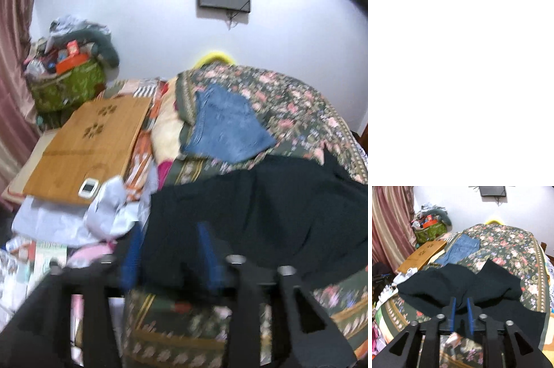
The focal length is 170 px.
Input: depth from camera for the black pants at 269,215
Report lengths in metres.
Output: About 0.218 m
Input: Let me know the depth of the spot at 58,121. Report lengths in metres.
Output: About 1.254 m
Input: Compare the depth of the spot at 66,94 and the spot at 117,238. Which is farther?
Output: The spot at 66,94
